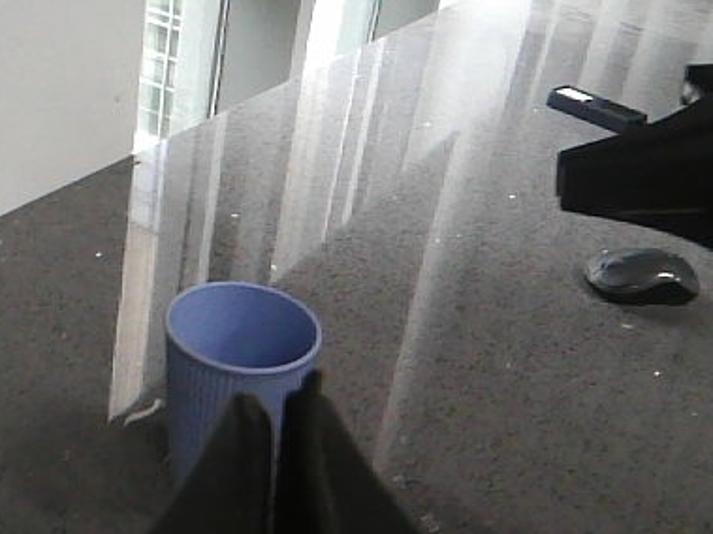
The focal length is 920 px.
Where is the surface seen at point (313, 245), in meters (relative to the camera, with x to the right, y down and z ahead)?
(-0.037, -0.019, 0.794)

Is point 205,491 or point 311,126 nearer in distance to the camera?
point 205,491

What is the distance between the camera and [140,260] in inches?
28.17

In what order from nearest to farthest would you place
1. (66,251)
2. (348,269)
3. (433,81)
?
1. (66,251)
2. (348,269)
3. (433,81)

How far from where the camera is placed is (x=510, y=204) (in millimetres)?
948

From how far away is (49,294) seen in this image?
651 millimetres

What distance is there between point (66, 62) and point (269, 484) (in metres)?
0.697

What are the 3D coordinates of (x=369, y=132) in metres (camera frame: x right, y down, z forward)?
(0.015, -0.154, 1.052)

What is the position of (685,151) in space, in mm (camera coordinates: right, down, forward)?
(125, -45, 363)

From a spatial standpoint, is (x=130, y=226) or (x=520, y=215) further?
(x=520, y=215)

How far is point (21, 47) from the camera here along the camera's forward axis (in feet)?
2.208

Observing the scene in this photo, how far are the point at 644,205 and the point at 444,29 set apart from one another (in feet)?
4.046

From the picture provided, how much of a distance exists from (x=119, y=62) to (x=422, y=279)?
1.079ft

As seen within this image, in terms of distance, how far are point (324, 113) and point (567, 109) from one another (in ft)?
1.168

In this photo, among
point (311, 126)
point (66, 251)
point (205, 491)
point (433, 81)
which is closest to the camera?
point (205, 491)

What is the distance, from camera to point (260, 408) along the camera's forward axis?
0.109 meters

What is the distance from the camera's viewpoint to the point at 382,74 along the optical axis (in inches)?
49.54

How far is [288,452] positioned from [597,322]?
27.40 inches

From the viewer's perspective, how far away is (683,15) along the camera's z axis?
201.1cm

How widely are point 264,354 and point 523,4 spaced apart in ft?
4.938

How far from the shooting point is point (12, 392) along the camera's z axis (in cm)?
55.9

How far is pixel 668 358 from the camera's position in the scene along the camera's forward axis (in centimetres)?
74.7

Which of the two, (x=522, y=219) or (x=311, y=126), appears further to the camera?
(x=311, y=126)
